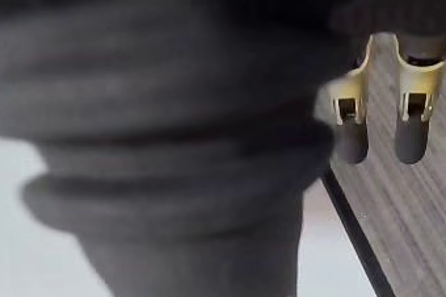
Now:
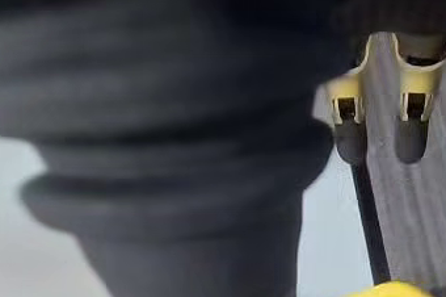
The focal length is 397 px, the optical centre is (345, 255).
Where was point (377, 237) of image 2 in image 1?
out of view
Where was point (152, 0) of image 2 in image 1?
on the gripper
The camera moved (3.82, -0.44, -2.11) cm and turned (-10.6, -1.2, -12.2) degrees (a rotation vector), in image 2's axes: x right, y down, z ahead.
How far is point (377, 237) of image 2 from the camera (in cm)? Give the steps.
Match in image 1: out of view, so can't triangulate
Depth by eye ≈ 84.0 cm
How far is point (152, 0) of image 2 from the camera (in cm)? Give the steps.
Match in image 1: it moves with the camera, so can't triangulate
Depth by eye ≈ 3.6 cm
